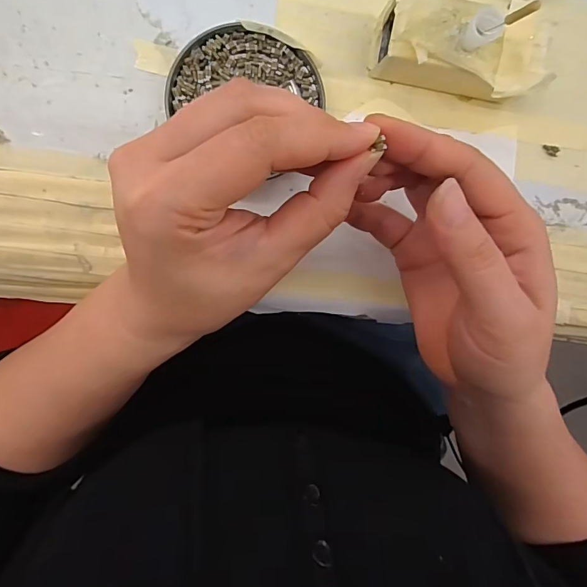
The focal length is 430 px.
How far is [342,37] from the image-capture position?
21.4 centimetres

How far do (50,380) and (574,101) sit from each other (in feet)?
1.05

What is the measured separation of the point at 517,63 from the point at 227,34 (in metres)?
0.15

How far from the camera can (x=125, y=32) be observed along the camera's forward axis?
0.21m

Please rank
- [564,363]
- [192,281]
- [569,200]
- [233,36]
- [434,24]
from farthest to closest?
[564,363]
[569,200]
[233,36]
[434,24]
[192,281]

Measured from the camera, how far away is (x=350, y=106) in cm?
21.9

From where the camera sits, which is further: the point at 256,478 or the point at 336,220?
the point at 256,478

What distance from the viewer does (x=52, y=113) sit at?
0.698 ft

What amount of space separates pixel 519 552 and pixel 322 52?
0.850 feet

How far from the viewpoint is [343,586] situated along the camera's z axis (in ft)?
0.61

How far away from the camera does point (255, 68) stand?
0.21 metres

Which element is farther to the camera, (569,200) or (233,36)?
(569,200)

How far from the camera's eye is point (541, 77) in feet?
0.63

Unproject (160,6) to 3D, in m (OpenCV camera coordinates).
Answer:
(-0.069, -0.152, 0.206)

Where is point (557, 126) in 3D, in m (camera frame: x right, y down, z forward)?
(0.152, -0.098, 0.230)

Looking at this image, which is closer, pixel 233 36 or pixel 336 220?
pixel 336 220

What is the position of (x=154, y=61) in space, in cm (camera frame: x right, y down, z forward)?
(-7.3, -12.3, 21.1)

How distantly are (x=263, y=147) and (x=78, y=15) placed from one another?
6.38 inches

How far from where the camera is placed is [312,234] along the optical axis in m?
0.16

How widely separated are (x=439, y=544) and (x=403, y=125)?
0.591ft

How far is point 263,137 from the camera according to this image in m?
0.12

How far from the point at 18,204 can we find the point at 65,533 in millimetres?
151

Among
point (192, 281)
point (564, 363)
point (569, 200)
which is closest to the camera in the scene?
point (192, 281)
